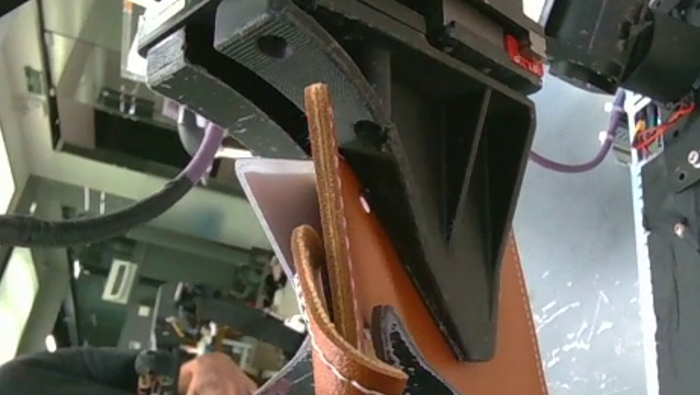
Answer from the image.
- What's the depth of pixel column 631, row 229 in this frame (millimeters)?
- That's 533 millimeters.
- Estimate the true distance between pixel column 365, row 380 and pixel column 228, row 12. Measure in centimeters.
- Best guess: 9.0 centimeters.
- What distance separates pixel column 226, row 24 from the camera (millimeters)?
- Roughly 143 millimeters from the viewpoint.
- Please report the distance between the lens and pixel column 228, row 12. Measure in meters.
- About 0.143 meters from the camera.
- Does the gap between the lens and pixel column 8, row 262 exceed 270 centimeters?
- Yes
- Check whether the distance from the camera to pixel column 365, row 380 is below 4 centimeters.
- No
